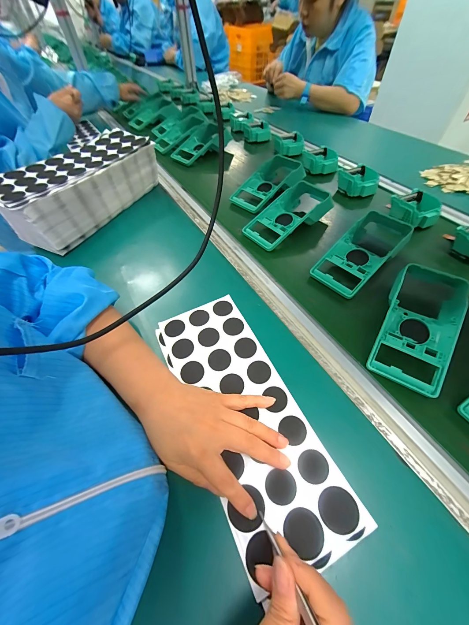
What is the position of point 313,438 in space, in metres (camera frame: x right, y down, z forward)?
(0.084, 0.135, 0.264)

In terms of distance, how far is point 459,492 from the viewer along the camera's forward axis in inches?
9.36

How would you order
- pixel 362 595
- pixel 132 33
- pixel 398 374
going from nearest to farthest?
pixel 362 595
pixel 398 374
pixel 132 33

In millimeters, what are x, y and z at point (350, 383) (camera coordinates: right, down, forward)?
(142, 87, 303)

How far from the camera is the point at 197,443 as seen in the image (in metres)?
0.22

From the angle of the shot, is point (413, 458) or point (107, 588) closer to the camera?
point (107, 588)

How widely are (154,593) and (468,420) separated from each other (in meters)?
0.36

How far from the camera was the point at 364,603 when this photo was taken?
19.6 centimetres

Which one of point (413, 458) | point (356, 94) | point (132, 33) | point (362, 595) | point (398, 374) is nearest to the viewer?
point (362, 595)

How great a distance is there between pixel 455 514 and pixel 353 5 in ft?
4.32

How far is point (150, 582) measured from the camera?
0.21m

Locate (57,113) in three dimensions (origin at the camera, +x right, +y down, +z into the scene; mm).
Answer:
(-427, -482, 598)

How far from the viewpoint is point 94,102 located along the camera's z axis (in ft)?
2.95

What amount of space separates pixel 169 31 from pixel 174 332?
8.101ft

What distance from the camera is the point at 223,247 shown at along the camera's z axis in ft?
1.54

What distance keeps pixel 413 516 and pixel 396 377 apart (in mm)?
136

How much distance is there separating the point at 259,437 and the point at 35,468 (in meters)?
0.18

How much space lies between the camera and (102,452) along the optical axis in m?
0.21

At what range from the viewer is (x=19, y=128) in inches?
23.30

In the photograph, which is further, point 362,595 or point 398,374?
point 398,374

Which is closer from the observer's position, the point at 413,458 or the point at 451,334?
the point at 413,458

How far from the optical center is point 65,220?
44.3 cm

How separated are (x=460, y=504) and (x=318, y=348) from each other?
0.19 meters
